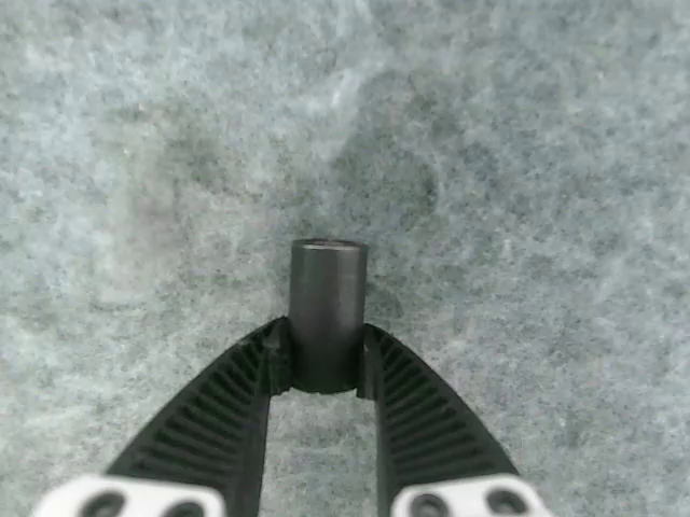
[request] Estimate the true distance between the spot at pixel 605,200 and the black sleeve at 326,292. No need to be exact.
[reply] About 76 mm, straight-line.
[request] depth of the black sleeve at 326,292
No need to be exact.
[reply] Maybe 115 mm.
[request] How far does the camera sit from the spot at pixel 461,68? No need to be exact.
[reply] Around 121 mm.
